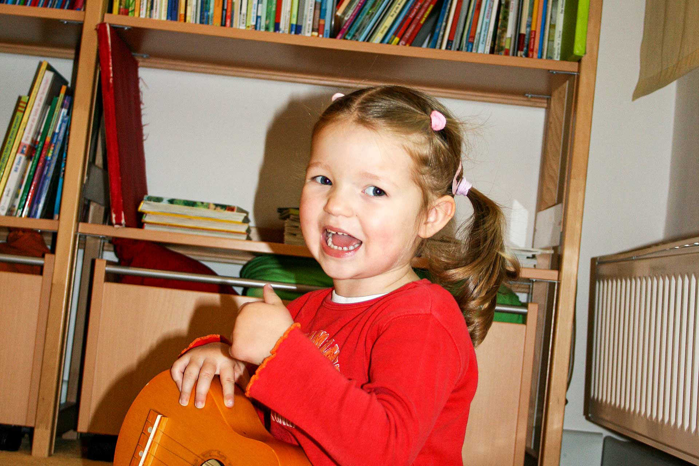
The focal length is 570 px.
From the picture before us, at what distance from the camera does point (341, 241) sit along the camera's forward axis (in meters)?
0.72

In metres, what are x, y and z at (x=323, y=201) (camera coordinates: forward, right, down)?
(0.72, -0.03, -0.04)

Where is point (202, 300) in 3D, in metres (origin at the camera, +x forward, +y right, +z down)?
(1.19, -0.31, 0.14)

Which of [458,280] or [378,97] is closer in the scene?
[378,97]

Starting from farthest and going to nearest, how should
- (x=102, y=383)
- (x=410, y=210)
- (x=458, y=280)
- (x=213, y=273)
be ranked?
(x=213, y=273) → (x=102, y=383) → (x=458, y=280) → (x=410, y=210)

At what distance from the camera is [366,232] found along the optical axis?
0.70 metres

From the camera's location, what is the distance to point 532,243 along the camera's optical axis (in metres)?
1.54

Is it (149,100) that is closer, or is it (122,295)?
(122,295)

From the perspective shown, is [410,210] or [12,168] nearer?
[410,210]

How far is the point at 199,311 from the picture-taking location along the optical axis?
1189 millimetres

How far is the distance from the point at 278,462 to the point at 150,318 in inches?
26.1

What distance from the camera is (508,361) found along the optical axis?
1181 mm

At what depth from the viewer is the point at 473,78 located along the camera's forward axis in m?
1.42

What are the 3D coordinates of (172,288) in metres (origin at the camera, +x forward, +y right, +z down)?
(1.27, -0.39, 0.12)

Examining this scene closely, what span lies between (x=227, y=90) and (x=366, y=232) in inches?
42.1

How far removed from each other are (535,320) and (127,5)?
3.71 ft

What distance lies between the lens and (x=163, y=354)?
1.18 m

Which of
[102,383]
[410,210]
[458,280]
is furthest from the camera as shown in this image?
[102,383]

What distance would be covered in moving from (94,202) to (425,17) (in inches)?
35.4

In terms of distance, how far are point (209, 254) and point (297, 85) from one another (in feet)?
1.78

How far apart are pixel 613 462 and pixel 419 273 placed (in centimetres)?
77

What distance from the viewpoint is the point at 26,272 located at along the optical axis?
4.42 ft

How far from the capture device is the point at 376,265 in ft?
2.38
